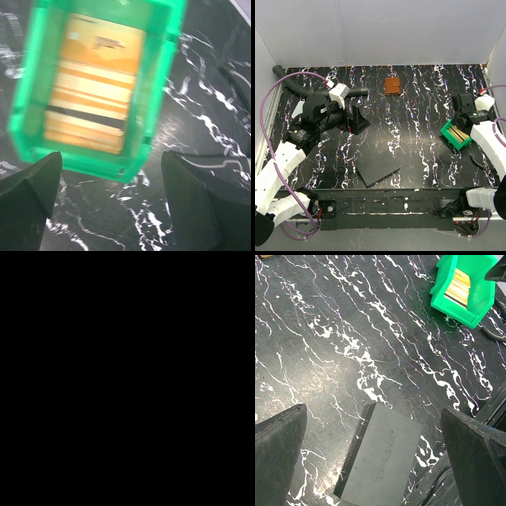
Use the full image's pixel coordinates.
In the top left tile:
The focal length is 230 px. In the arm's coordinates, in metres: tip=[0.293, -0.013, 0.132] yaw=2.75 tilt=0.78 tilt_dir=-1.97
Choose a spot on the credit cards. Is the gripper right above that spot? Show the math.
Credit cards: pixel (95, 89)
Going straight down, the gripper lands at: (104, 135)
Offset right in the image ≈ -0.009 m
Offset up in the image ≈ 0.051 m
Image right, in the arm's axes = (cos(yaw), sin(yaw)) = (cos(2.75), sin(2.75)) = (-0.924, 0.382)
Image up, in the arm's axes = (-sin(yaw), cos(yaw)) = (-0.382, -0.924)
Move = offset right · image right + offset up · image up = -0.009 · (-0.924, 0.382) + 0.051 · (-0.382, -0.924) = (-0.011, -0.051) m
Goal = tip + move = (0.293, -0.013) + (-0.011, -0.051) = (0.282, -0.064) m
Length of the move = √((-0.011)² + (-0.051)²) = 0.052 m
Lined up (within 0.02 m)? 0.052 ≥ 0.02, so no
